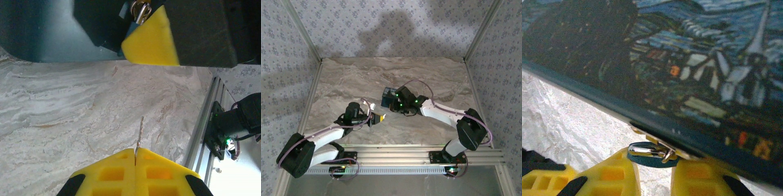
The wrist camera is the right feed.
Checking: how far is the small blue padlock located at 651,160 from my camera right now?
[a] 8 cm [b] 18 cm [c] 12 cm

[a]

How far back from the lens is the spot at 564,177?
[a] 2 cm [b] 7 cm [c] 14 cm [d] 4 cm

[c]

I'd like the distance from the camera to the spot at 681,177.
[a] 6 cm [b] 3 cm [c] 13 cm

[a]

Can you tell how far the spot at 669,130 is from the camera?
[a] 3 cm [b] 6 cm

[b]

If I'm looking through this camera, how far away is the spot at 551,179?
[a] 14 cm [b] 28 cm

[a]

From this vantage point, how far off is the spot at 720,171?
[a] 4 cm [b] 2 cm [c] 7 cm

[c]

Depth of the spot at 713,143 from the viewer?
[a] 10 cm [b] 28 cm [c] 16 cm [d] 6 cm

[d]

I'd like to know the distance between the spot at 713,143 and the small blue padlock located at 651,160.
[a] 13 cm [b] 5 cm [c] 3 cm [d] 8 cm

[c]

